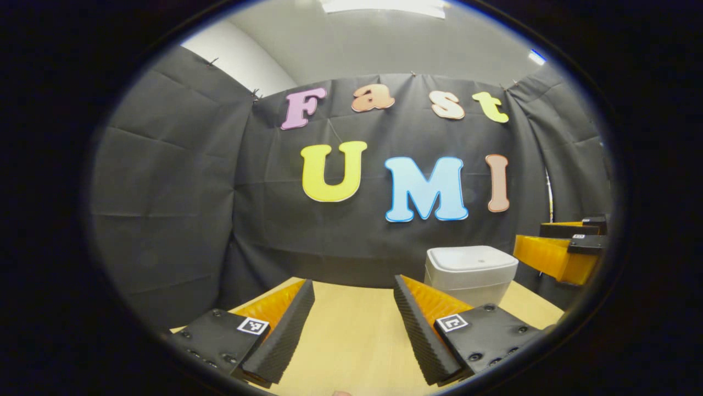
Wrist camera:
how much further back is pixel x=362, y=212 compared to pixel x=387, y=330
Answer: about 0.257 m
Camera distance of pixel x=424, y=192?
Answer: about 0.481 m
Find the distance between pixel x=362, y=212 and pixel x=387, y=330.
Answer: about 0.385 m
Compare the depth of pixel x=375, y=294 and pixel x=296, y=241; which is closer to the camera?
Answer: pixel x=375, y=294
